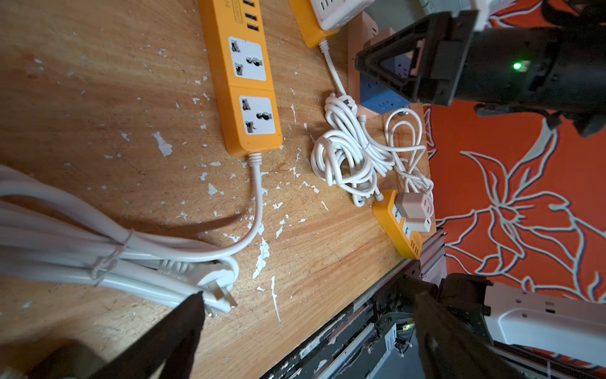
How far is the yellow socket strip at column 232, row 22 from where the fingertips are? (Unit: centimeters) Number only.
21.7

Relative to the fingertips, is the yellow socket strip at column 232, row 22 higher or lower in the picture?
higher

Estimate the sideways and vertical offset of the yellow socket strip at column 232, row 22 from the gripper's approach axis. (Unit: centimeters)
left by 6.6; up by 12.2

